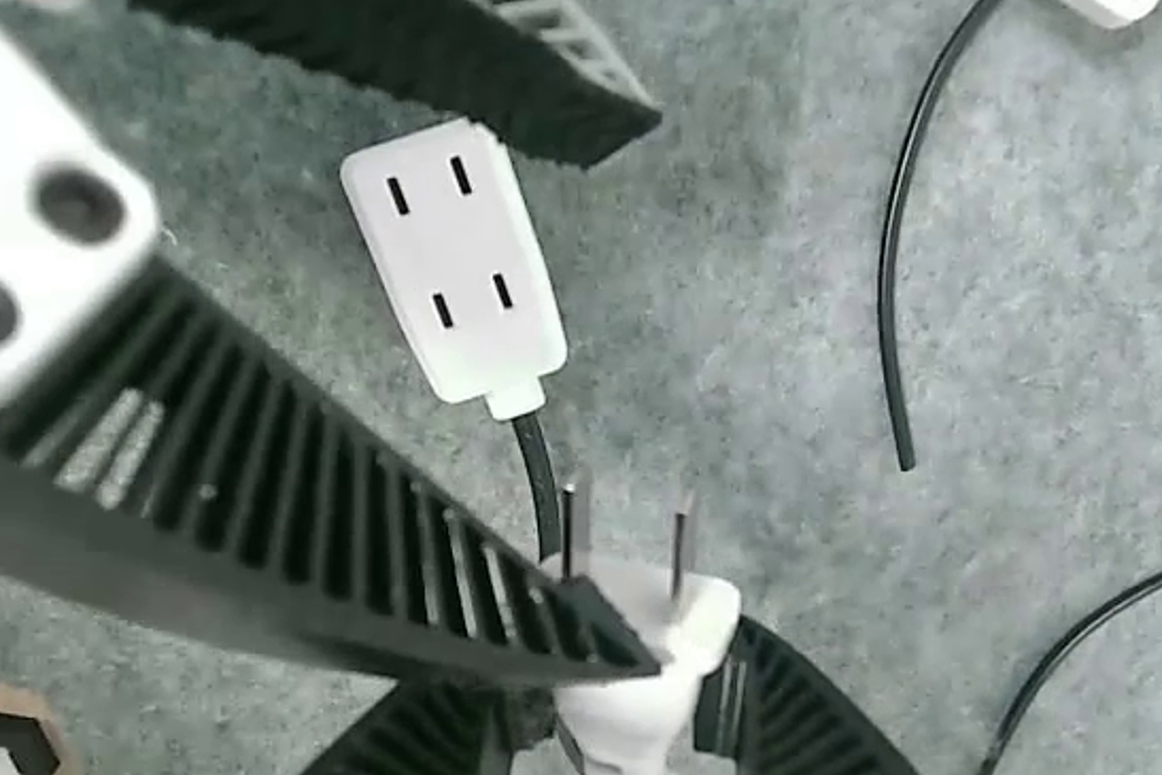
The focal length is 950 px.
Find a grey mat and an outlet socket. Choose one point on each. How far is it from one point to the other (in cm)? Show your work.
Grey mat: pixel (1090, 249), depth ≈ 22.2 cm
Outlet socket: pixel (451, 253), depth ≈ 17.9 cm
Difference across the image ≈ 13.8 cm
Depth difference = 22.2 - 17.9 = 4.3 cm
Total distance = sqrt(difference across the image^2 + depth difference^2) = sqrt(13.8^2 + 4.3^2) = 14.5 cm
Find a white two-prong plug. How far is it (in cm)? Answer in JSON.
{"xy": [659, 612], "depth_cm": 11.5}
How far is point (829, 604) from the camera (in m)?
0.240
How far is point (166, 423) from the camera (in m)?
0.070
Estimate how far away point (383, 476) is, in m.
0.080
